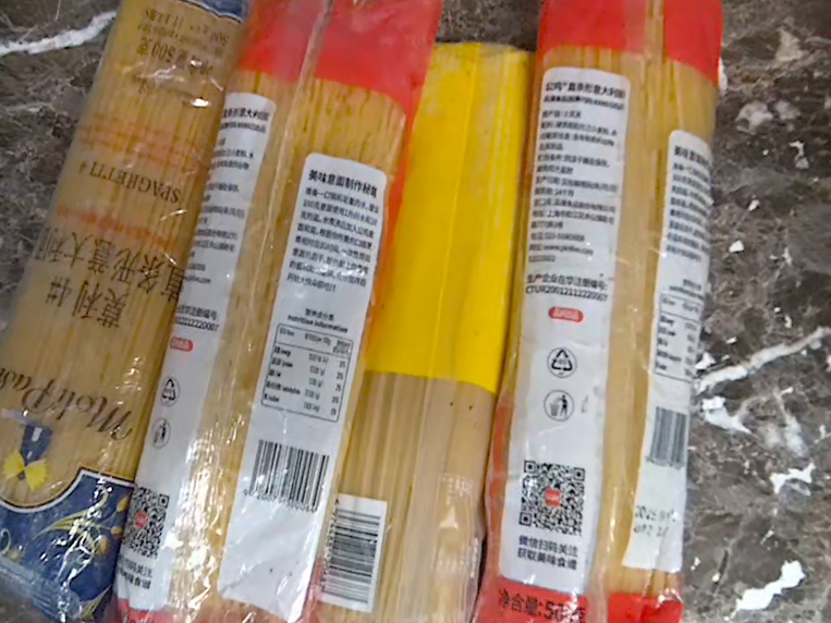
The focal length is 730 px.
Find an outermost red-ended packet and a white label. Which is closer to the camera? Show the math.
Outermost red-ended packet: pixel (577, 619), depth ≈ 25.8 cm
White label: pixel (585, 101), depth ≈ 29.3 cm
Depths: 25.8 < 29.3
Closer to the camera: outermost red-ended packet
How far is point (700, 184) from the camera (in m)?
0.295
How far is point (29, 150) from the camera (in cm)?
34.1
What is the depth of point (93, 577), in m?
0.281
